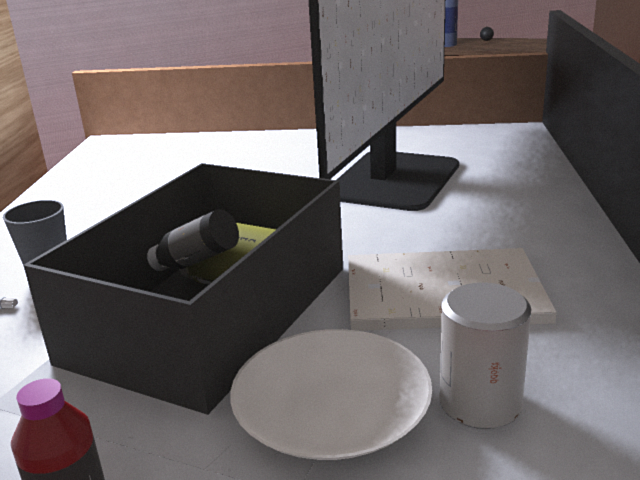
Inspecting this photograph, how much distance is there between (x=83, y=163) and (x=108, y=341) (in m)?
0.723

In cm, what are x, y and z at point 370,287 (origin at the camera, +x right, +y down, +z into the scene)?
(5.9, 5.5, 81.4)

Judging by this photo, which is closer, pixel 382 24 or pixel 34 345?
pixel 34 345

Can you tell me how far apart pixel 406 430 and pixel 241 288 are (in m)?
0.207

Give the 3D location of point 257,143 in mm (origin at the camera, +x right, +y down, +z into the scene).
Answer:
(-121, -187, 1359)

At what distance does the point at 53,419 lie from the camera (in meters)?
0.493

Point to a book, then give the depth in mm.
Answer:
[426,281], 820 mm

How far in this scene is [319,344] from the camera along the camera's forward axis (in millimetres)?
703

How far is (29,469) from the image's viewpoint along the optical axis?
49.3cm

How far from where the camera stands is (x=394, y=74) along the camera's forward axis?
1062 mm

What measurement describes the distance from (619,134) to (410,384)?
50.0 cm

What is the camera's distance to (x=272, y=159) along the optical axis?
1272 millimetres

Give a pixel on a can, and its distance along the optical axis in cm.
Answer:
[484,354], 57.4 cm

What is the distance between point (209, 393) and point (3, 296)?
377mm

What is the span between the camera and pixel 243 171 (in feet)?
2.914

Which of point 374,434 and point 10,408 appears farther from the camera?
point 10,408

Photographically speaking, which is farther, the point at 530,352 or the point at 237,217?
the point at 237,217

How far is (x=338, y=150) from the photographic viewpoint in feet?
2.980

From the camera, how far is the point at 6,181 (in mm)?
1363
